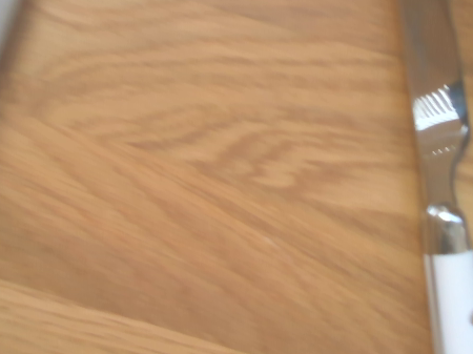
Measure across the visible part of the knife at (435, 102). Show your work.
Physical size ~ 1.7 cm
Opposite edges: (412, 105), (465, 99)
Size in the image = sqrt((465 - 412)**2 + (105 - 99)**2) = 53 px
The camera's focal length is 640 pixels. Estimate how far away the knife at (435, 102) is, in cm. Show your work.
Distance = focal length * physical size / size in the image = 640 * 1.7 / 53 = 20.5 cm
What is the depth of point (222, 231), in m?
0.21
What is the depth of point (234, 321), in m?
0.21
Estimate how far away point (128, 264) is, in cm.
20.7
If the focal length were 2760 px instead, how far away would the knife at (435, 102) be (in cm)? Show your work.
Distance = focal length * physical size / size in the image = 2760 * 1.7 / 53 = 88.5 cm
